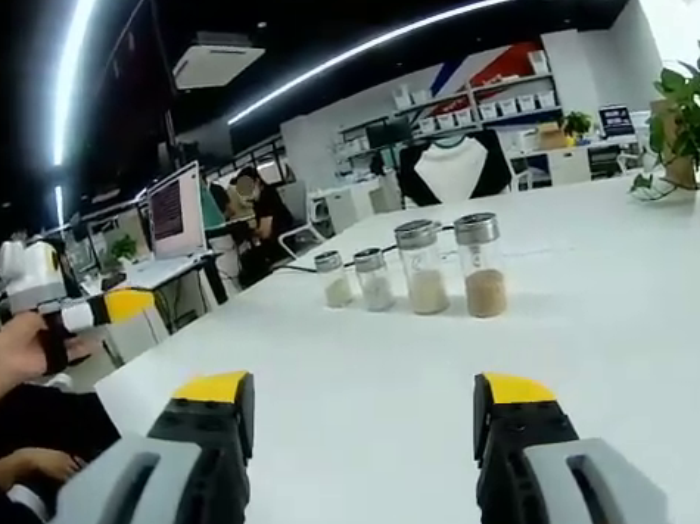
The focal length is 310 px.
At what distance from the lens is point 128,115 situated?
26.13 inches

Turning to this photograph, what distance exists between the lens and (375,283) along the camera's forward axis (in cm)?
45.9

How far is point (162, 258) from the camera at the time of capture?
0.88 metres

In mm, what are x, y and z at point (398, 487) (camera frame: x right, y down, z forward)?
(33, 166, 181)

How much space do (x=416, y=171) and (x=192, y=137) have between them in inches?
61.41

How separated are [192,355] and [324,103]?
5.96m

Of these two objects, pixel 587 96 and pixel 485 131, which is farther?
pixel 587 96

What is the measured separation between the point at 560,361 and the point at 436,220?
738 mm

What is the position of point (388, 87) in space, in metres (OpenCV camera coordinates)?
(0.681, -3.172, 4.999)

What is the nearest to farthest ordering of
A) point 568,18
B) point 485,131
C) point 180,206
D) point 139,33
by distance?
point 139,33, point 180,206, point 485,131, point 568,18

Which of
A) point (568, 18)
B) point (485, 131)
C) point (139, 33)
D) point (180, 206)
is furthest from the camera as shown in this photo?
point (568, 18)

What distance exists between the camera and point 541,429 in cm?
6.5

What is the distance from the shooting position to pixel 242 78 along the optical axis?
367.4 centimetres

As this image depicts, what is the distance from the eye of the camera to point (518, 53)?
3.59m

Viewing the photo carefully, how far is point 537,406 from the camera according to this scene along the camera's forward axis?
0.07m

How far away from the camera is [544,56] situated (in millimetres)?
3278

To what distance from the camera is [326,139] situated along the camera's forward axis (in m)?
5.72

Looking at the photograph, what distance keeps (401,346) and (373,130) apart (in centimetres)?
387.2

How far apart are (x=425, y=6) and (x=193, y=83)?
9.762ft

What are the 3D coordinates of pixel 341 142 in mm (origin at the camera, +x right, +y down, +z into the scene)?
(-187, -2360, 5811)

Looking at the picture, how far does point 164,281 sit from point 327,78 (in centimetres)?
568.4

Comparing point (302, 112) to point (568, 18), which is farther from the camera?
point (302, 112)

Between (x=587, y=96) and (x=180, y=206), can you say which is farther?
(x=587, y=96)
